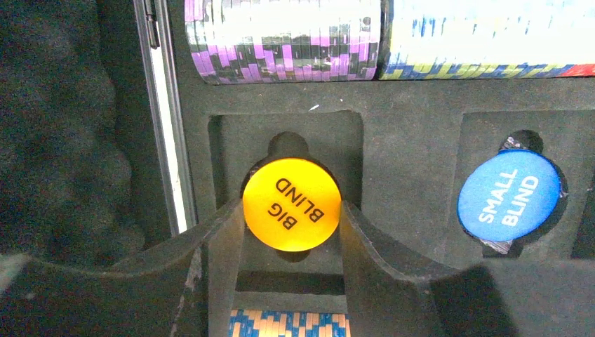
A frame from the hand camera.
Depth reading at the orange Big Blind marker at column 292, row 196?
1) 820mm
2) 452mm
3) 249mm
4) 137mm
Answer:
4)
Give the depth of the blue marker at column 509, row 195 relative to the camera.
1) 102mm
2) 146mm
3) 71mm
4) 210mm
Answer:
2)
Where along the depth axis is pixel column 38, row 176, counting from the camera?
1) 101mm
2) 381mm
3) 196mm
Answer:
1)
